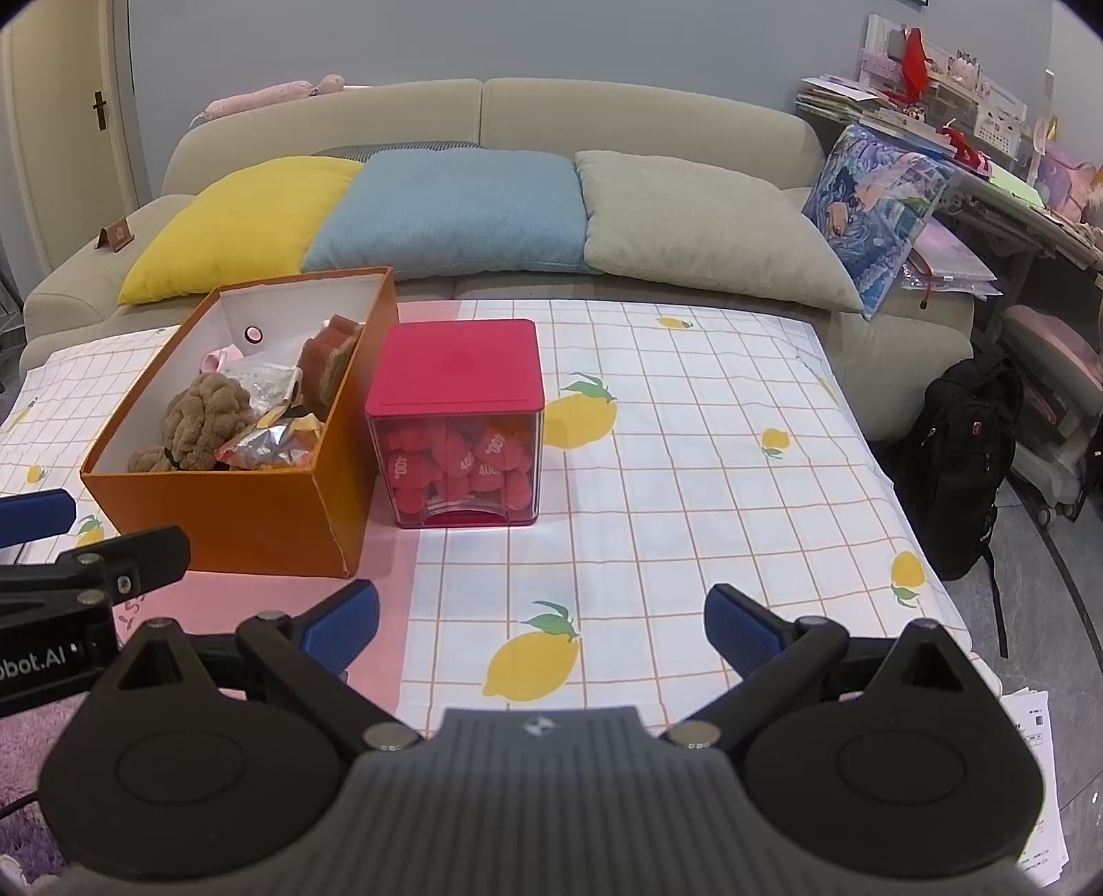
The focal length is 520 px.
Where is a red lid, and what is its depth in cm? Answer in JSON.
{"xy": [434, 365], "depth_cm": 35.4}
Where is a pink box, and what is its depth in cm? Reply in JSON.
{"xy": [453, 409], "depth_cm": 32.3}
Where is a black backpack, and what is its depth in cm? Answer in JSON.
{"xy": [948, 468], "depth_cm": 70.7}
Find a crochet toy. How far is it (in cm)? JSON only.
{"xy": [208, 412], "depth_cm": 34.6}
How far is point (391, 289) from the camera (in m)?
0.483
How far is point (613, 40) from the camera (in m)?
1.075
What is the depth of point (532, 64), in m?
1.127
